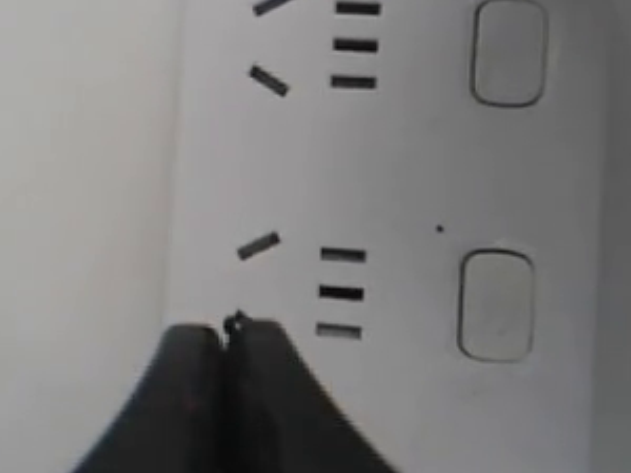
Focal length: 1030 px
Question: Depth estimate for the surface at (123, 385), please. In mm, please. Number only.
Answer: 204

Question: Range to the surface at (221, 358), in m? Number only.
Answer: 0.106

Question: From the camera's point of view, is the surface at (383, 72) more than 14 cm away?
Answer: yes

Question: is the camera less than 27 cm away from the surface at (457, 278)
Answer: yes

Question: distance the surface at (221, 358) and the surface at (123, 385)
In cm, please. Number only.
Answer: 10.3

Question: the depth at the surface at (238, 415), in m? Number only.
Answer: 0.097

